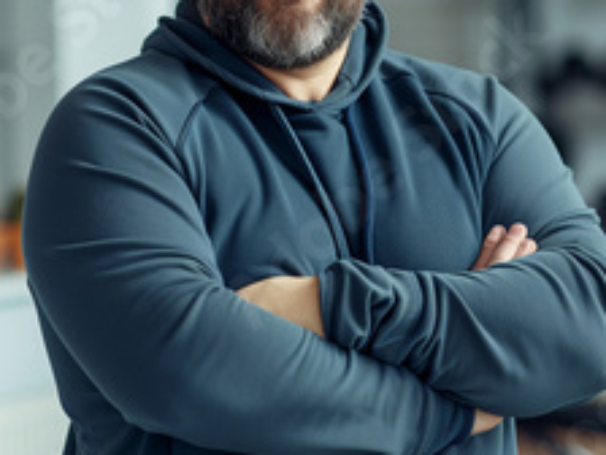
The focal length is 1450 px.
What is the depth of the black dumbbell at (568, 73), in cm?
563.3
